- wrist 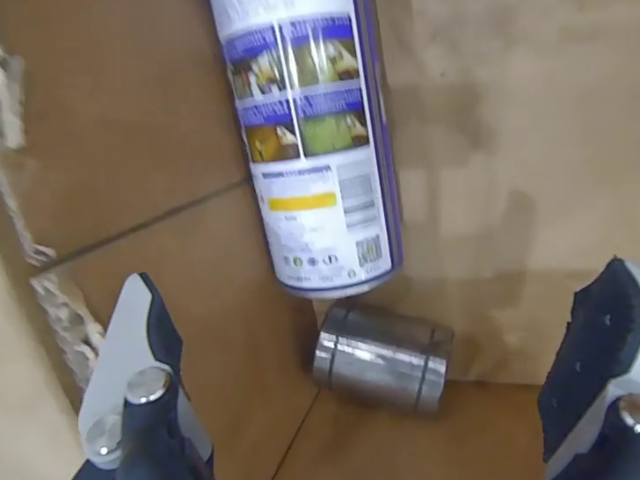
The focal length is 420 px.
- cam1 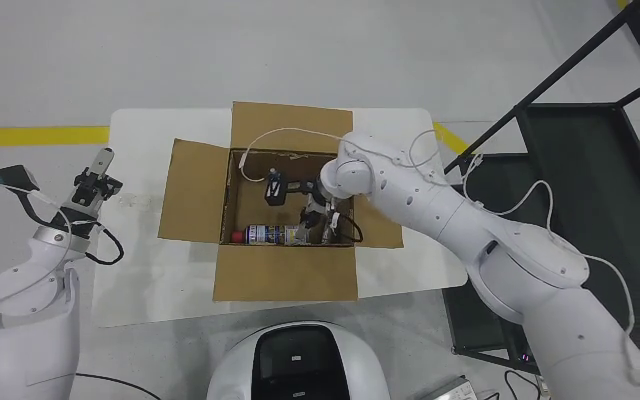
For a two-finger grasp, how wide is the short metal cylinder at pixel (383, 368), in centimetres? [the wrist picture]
4.8 cm
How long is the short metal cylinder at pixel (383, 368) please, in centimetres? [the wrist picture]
7.0 cm
